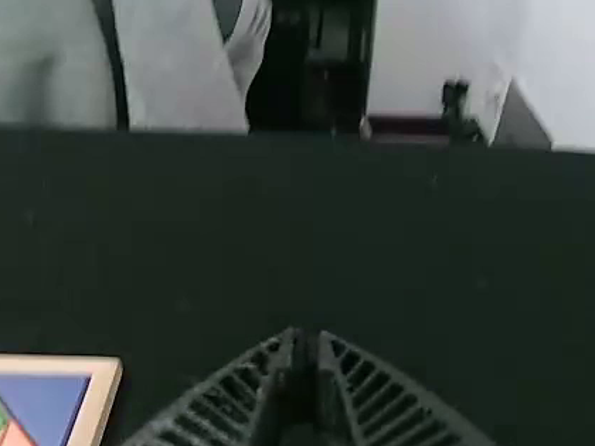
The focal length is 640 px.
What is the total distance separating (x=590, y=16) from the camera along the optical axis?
1018mm

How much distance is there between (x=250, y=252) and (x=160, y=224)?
5.8 centimetres

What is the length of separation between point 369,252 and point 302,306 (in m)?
0.056

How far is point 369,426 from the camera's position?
0.318 feet

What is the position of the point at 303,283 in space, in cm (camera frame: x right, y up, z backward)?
(0.3, -3.2, -33.9)

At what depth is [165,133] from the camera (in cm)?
45.7

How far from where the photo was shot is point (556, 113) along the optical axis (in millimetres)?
1141

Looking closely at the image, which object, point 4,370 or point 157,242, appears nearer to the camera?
point 4,370

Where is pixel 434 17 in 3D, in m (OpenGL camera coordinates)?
(0.269, 0.405, -1.253)

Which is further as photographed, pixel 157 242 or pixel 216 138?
pixel 216 138

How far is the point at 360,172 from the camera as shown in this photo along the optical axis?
1.379ft

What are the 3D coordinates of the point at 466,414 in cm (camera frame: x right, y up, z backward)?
(7.4, -8.4, -27.3)

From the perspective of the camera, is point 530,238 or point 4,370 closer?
point 4,370

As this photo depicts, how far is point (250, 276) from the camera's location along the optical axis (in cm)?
34.3

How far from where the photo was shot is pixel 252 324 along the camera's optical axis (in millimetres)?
316

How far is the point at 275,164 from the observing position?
42.7 centimetres

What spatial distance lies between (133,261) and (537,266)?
0.729 feet

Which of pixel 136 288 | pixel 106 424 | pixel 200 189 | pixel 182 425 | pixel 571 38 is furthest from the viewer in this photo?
pixel 571 38

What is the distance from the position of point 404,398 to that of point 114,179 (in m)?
0.343

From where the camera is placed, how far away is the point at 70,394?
11.20 inches

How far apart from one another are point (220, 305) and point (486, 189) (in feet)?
0.628

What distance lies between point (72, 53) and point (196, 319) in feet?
1.169

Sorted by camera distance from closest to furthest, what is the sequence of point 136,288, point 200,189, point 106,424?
1. point 106,424
2. point 136,288
3. point 200,189
